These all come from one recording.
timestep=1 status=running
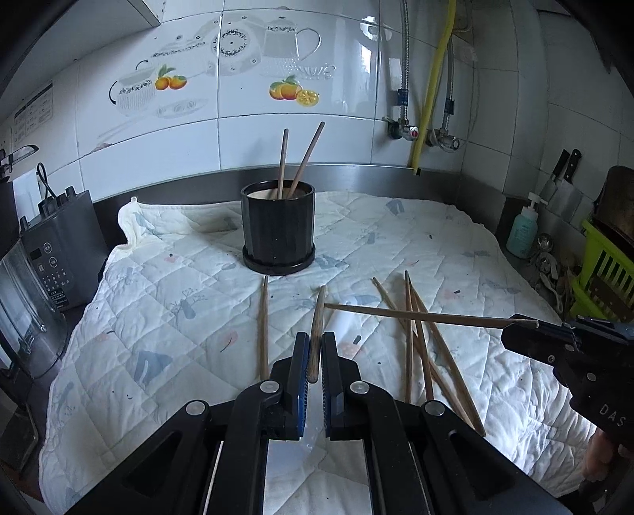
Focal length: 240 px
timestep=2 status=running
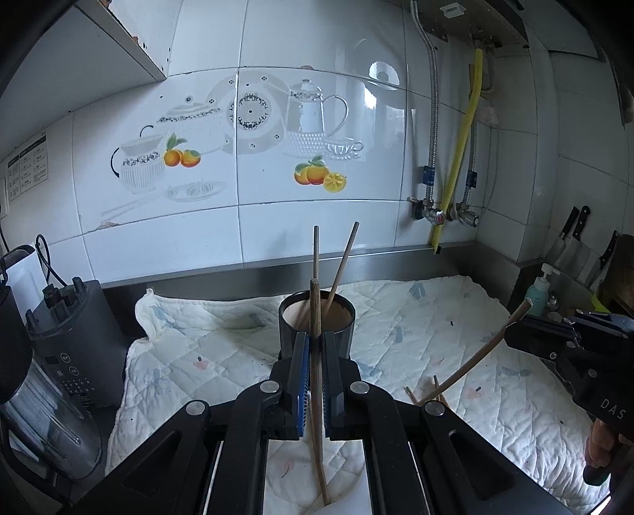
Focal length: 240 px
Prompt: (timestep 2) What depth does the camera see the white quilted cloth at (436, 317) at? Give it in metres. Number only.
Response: 0.472

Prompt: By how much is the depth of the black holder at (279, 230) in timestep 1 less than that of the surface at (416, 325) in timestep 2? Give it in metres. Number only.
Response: 0.150

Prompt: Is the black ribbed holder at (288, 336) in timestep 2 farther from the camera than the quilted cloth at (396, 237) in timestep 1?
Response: No.

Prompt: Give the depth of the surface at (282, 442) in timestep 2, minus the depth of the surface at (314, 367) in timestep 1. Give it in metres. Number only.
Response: 0.128

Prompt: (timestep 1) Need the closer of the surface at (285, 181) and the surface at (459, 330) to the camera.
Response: surface at (459, 330)

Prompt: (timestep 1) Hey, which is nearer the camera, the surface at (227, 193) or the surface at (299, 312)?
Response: surface at (299, 312)

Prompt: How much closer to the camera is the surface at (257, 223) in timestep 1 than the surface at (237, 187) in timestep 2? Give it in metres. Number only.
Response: 0.070

